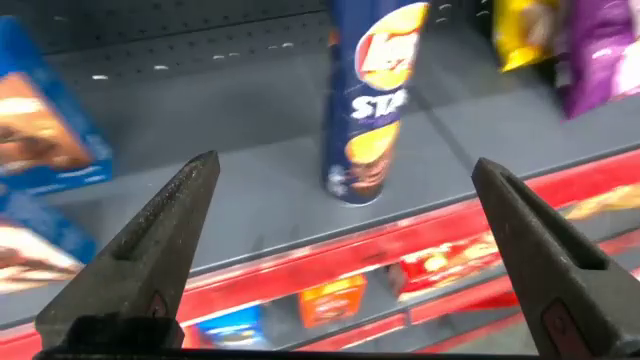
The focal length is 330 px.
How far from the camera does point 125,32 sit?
0.385m

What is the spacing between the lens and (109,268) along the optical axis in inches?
2.90

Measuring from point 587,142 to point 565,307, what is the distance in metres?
0.404

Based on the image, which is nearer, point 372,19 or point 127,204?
point 372,19

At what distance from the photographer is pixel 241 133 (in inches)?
14.78

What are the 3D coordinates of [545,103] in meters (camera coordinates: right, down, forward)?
(0.292, -0.107, 0.426)

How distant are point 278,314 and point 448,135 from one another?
0.482 metres

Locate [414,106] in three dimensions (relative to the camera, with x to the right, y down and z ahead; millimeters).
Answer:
(119, -100, 416)

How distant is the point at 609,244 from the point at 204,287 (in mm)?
943

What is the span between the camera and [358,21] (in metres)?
0.176

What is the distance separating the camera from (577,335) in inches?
2.97

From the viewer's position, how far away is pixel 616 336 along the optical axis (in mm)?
65

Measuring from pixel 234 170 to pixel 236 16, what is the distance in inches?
8.13

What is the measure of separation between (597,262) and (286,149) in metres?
0.305

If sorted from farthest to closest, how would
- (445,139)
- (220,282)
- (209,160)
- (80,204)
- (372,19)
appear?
(445,139)
(80,204)
(220,282)
(372,19)
(209,160)

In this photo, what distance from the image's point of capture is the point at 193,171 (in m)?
0.106

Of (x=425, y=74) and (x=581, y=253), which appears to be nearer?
(x=581, y=253)

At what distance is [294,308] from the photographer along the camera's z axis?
675 millimetres

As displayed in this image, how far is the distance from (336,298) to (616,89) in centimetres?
46.3

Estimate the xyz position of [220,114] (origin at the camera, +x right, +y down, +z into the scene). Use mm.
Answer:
(-117, -85, 395)

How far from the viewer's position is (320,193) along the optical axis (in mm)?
327

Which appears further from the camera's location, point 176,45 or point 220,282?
point 176,45

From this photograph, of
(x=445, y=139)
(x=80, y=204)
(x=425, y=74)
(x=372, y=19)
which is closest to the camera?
(x=372, y=19)
